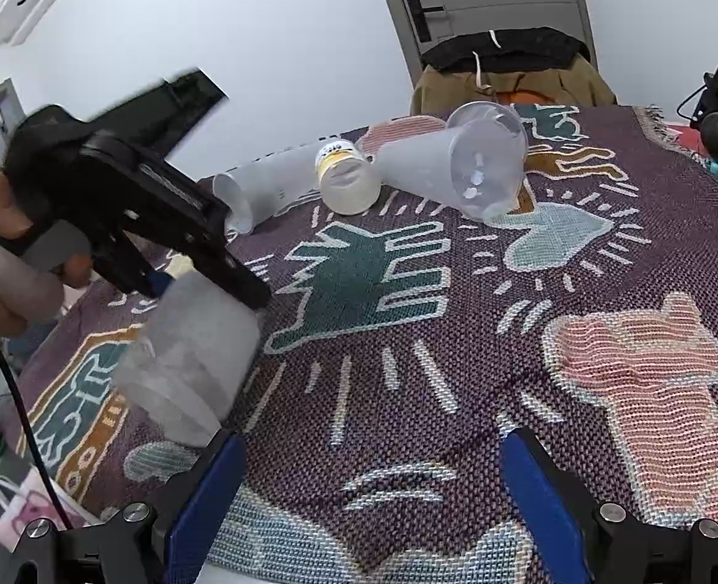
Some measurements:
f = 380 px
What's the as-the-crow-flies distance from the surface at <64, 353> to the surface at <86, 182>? 36.0 centimeters
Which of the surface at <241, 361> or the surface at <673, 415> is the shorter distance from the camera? the surface at <673, 415>
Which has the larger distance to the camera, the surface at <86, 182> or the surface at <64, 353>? the surface at <64, 353>
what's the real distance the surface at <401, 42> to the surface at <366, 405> 178.4 centimeters
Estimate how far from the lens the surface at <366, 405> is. 19.9 centimeters
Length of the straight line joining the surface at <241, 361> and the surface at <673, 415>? 23.3 centimeters
